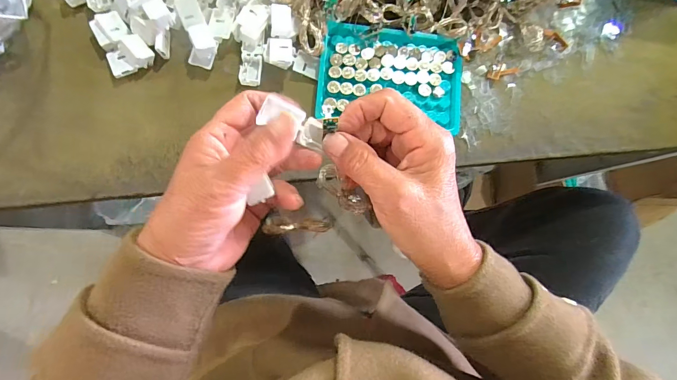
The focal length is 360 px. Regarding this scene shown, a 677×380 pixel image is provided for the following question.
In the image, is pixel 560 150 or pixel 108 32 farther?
pixel 560 150

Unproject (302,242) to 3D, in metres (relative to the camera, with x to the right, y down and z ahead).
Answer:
(-0.101, 0.147, 1.011)

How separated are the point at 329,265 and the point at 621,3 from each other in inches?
32.15

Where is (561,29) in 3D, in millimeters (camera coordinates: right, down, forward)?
(222, -159, 362)

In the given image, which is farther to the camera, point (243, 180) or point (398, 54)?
point (398, 54)

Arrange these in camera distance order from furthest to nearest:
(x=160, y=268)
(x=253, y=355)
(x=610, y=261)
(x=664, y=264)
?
1. (x=664, y=264)
2. (x=610, y=261)
3. (x=253, y=355)
4. (x=160, y=268)

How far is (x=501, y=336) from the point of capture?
23.9 centimetres

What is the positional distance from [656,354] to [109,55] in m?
1.651

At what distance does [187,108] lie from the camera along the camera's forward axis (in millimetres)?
320

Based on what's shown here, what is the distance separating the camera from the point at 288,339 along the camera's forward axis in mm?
347

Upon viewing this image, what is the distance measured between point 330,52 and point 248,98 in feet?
0.393

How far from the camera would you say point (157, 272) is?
0.663 feet

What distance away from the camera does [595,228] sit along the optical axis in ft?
1.362

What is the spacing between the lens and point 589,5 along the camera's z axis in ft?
1.180

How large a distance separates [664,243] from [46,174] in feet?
5.004

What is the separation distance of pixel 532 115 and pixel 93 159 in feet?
1.296

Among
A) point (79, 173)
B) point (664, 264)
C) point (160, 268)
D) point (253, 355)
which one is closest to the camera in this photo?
point (160, 268)

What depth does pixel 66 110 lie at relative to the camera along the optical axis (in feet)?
1.001

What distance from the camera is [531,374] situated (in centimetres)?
23.9

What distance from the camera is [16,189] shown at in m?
0.296

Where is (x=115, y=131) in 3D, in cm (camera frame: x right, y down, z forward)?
(-18.6, -4.9, 30.4)

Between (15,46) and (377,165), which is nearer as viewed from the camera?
(377,165)

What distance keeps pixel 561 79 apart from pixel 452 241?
0.239m
